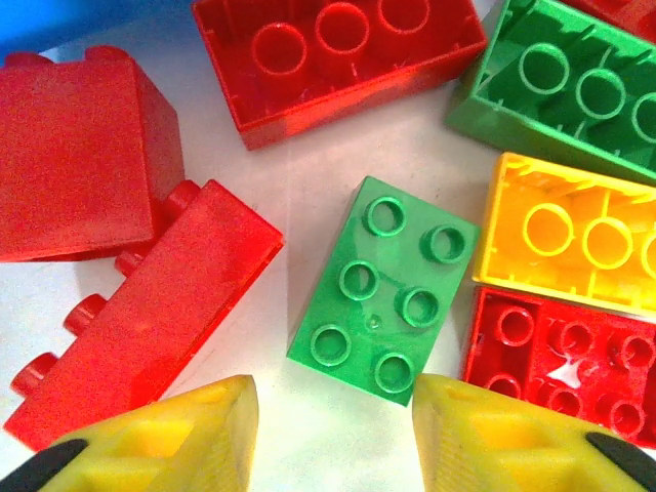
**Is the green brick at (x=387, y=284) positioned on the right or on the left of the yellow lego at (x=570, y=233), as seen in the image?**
left

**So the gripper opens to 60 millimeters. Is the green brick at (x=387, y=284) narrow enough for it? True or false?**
true

